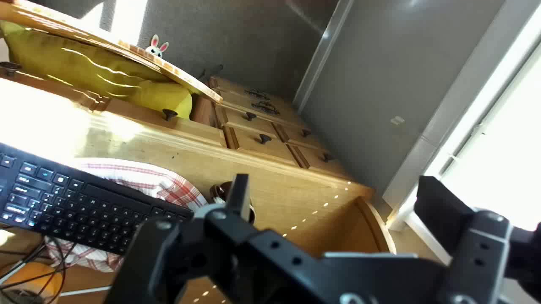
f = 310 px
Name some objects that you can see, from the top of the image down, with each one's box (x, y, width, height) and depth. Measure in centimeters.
1. wooden dresser: [0, 0, 395, 304], 69.8 cm
2. yellow pillow: [0, 21, 192, 98], 73.7 cm
3. black keyboard: [0, 143, 193, 111], 52.1 cm
4. red plaid cloth: [45, 158, 163, 114], 56.7 cm

